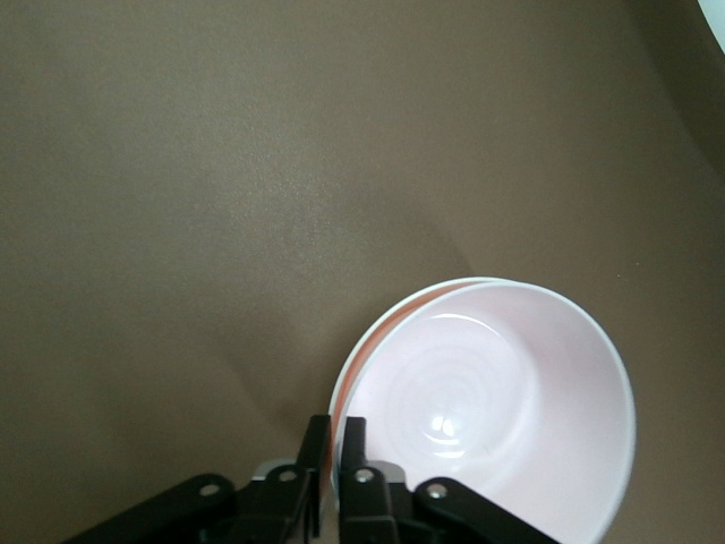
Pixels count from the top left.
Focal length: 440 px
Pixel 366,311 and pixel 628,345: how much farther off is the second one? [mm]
31 mm
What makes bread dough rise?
Yeast, usually
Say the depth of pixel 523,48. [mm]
215 mm
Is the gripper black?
Yes, it's black.
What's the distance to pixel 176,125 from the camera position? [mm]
179 mm
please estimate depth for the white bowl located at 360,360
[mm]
165 mm
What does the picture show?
A black gripper is at the rim of nested, round white-rimmed containers on a plain brownish surface.
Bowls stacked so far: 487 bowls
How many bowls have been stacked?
So far, 487 bowls have been stacked.
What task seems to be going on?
Handling nested bowls or cups
